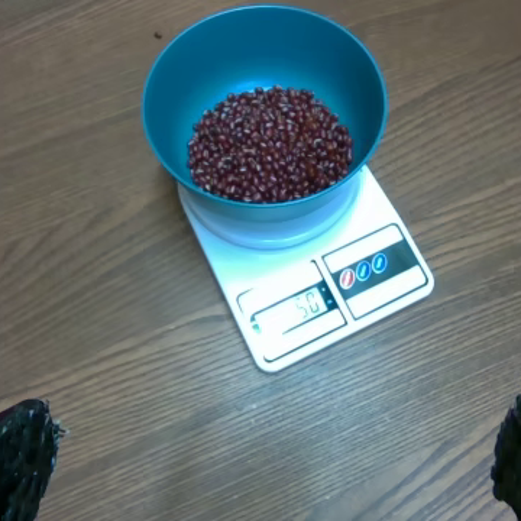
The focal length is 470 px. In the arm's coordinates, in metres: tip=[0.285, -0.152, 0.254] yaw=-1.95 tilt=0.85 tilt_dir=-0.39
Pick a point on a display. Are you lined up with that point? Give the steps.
Display: pixel (303, 306)
Going straight down, the gripper lands at: (275, 448)
Offset right in the picture: about 0.019 m
Offset up in the picture: about 0.100 m
Picture right, in the arm's axes = (cos(yaw), sin(yaw)) = (cos(-1.95), sin(-1.95)) = (-0.370, -0.929)
Picture up, in the arm's axes = (-sin(yaw), cos(yaw)) = (0.929, -0.370)
Move = offset right * picture right + offset up * picture up = 0.019 * (-0.370, -0.929) + 0.100 * (0.929, -0.370) = (0.086, -0.055) m
Target = tip + move = (0.285, -0.152) + (0.086, -0.055) = (0.371, -0.207) m
Distance to move = sqrt(0.086^2 + (-0.055)^2) = 0.102 m
Lined up (within 0.02 m)? 0.102 >= 0.02, so no
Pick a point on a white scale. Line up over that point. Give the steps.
White scale: pixel (319, 272)
Going straight down, the gripper lands at: (275, 448)
Offset right in the picture: about 0.031 m
Offset up in the picture: about 0.127 m
Picture right, in the arm's axes = (cos(yaw), sin(yaw)) = (cos(-1.95), sin(-1.95)) = (-0.370, -0.929)
Picture up, in the arm's axes = (-sin(yaw), cos(yaw)) = (0.929, -0.370)
Move = offset right * picture right + offset up * picture up = 0.031 * (-0.370, -0.929) + 0.127 * (0.929, -0.370) = (0.107, -0.076) m
Target = tip + move = (0.285, -0.152) + (0.107, -0.076) = (0.392, -0.228) m
Distance to move = sqrt(0.107^2 + (-0.076)^2) = 0.131 m
Already lined up (within 0.02 m)? 0.131 >= 0.02, so no
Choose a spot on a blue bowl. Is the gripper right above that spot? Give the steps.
Blue bowl: pixel (261, 45)
Going straight down, the gripper lands at: (275, 448)
Offset right in the picture: about -0.016 m
Offset up in the picture: about 0.295 m
Picture right, in the arm's axes = (cos(yaw), sin(yaw)) = (cos(-1.95), sin(-1.95)) = (-0.370, -0.929)
Picture up, in the arm's axes = (-sin(yaw), cos(yaw)) = (0.929, -0.370)
Move = offset right * picture right + offset up * picture up = -0.016 * (-0.370, -0.929) + 0.295 * (0.929, -0.370) = (0.280, -0.094) m
Target = tip + move = (0.285, -0.152) + (0.280, -0.094) = (0.565, -0.246) m
Distance to move = sqrt(0.280^2 + (-0.094)^2) = 0.295 m
Lined up (within 0.02 m)? 0.295 >= 0.02, so no
